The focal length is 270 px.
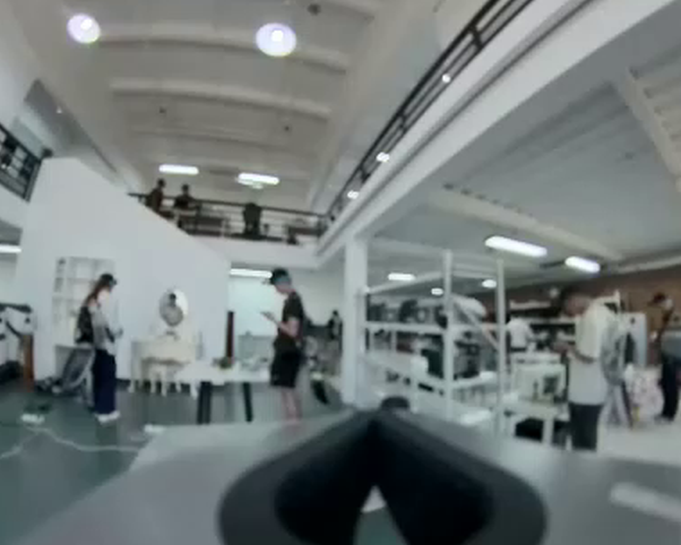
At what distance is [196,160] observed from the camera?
7407 mm

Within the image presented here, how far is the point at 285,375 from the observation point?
218.1cm

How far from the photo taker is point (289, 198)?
9404 millimetres

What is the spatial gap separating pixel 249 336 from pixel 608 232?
7.212 m

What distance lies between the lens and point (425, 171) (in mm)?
1981

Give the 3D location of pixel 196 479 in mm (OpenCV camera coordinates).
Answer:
(-405, 555, 585)

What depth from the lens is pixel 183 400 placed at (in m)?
3.096

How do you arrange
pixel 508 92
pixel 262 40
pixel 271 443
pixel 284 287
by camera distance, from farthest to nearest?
pixel 262 40 > pixel 284 287 > pixel 508 92 > pixel 271 443

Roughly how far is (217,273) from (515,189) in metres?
4.251

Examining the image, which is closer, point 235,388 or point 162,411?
point 162,411

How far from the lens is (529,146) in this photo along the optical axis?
1.796 meters

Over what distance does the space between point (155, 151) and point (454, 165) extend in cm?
853.2

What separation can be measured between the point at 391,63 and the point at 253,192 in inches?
261.94

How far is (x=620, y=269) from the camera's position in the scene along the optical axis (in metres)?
3.773

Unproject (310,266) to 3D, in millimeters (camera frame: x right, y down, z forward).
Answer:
(-656, -139, 5952)

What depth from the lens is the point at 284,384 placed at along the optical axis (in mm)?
2163

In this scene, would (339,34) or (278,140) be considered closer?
(339,34)

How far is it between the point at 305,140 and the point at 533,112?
260.03 inches

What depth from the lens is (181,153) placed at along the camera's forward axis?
705.0cm

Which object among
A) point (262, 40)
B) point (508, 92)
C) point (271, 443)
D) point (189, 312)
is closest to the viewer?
point (271, 443)

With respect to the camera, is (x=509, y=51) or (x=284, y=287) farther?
(x=284, y=287)

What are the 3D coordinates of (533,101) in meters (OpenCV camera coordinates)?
(0.982, -0.914, 1.068)

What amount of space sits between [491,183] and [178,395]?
15.306 feet
